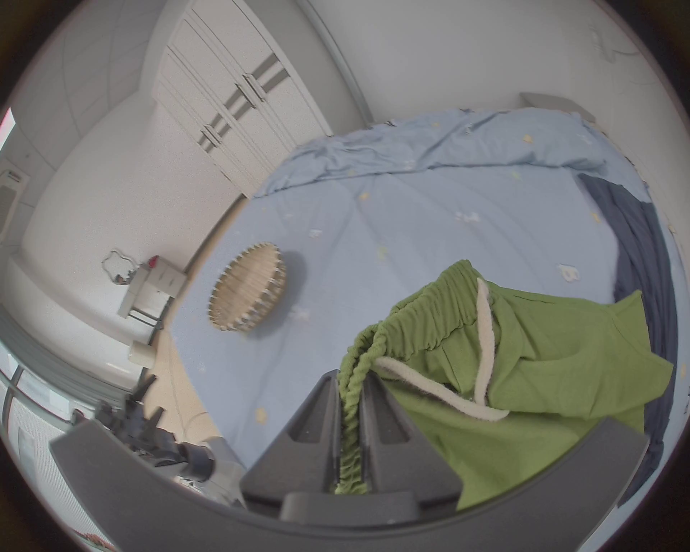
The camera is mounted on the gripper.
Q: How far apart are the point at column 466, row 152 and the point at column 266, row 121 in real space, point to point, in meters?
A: 1.361 m
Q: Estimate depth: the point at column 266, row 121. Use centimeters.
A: 104.9 cm
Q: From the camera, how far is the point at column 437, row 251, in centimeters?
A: 33.7 cm
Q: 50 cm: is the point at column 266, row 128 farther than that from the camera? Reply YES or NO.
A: YES
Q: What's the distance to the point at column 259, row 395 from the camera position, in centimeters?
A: 34.4 cm
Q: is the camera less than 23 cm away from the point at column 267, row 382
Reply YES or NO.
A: NO
